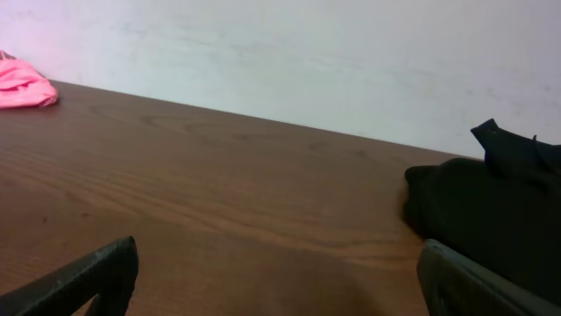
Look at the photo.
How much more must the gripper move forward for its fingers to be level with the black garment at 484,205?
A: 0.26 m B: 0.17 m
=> B
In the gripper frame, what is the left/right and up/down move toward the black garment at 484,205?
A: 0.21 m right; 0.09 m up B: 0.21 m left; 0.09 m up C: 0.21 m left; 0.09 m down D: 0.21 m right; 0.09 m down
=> D
